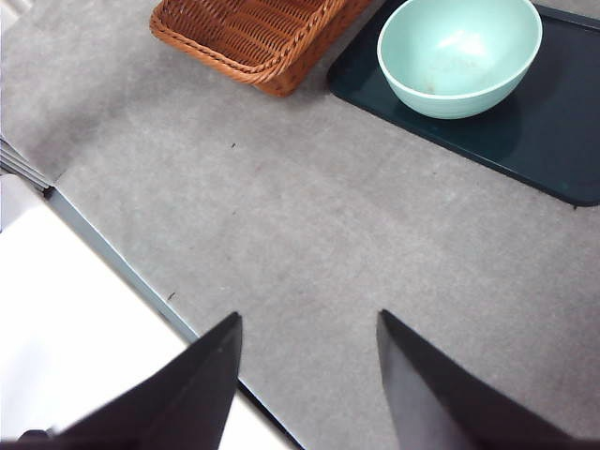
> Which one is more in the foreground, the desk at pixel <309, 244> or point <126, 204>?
The desk at pixel <309, 244> sits closer.
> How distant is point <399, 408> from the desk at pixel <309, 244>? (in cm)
About 25.8 cm.
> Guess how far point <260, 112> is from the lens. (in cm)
It's roughly 43.5 cm from the lens.
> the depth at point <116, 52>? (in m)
Around 0.545 m.
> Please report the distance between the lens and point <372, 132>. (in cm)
I'd say 38.6 cm.
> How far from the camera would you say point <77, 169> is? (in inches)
Estimated at 18.7 in.
